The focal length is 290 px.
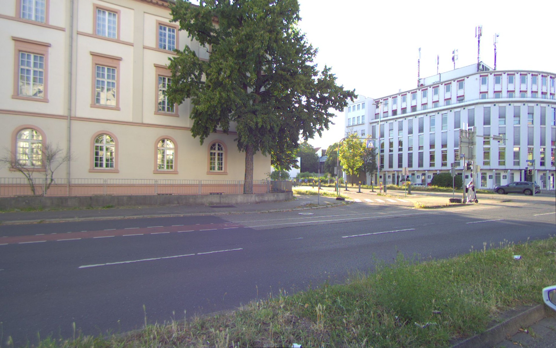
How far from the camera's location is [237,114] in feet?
62.4

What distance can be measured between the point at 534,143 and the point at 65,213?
226ft

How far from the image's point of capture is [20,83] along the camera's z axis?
15.9 metres

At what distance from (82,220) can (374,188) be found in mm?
38269

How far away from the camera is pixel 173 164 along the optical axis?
63.9 feet

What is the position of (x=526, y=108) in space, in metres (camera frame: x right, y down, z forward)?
(44.89, -11.91, 52.00)

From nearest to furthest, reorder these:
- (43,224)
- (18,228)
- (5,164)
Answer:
(18,228) < (43,224) < (5,164)

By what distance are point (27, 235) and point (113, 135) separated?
1153 cm

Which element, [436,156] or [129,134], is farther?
[436,156]

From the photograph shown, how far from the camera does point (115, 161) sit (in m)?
17.8

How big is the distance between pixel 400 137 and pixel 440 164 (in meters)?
10.7

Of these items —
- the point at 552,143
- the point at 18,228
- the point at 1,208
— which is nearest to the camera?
the point at 18,228

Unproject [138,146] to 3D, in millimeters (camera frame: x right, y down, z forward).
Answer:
(-9156, -1864, 18435)

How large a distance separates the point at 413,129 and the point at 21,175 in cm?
6520

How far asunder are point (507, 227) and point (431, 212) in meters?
5.00

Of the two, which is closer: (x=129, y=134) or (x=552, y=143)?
(x=129, y=134)

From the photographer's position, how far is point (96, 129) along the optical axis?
1728cm

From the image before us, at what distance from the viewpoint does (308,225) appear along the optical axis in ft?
30.9

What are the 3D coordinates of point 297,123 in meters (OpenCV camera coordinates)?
(1.11, -3.12, 17.76)

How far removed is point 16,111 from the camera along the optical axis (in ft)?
50.8

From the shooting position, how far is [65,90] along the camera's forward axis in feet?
54.3

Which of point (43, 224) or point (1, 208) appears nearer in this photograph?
point (43, 224)

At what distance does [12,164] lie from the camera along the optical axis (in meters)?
15.4
